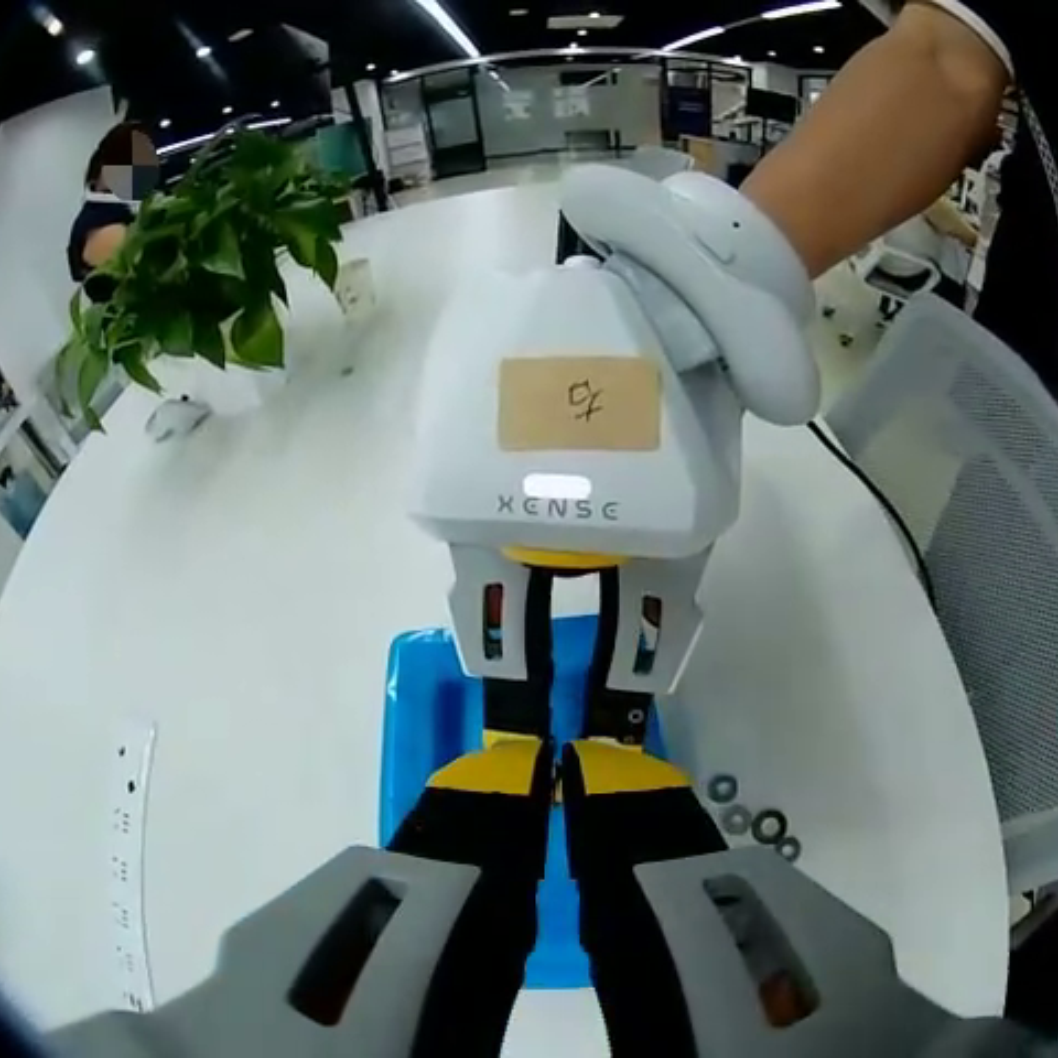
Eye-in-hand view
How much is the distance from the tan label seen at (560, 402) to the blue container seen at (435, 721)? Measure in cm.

It's about 21.0 cm.

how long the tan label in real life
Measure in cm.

2.7 cm end to end.

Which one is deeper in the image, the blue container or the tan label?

That would be the blue container.

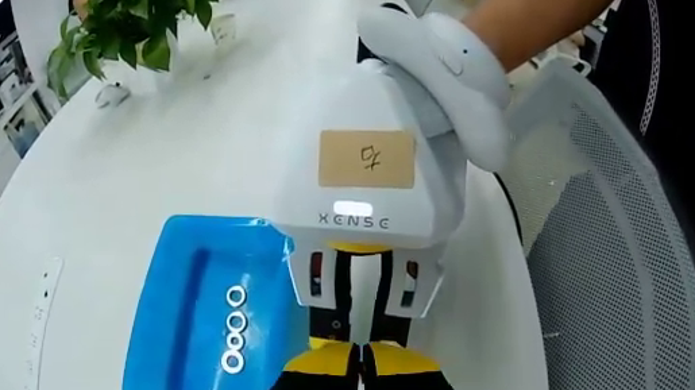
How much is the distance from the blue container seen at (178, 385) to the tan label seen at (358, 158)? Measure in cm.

It's about 23.8 cm.

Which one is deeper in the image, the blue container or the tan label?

That would be the blue container.

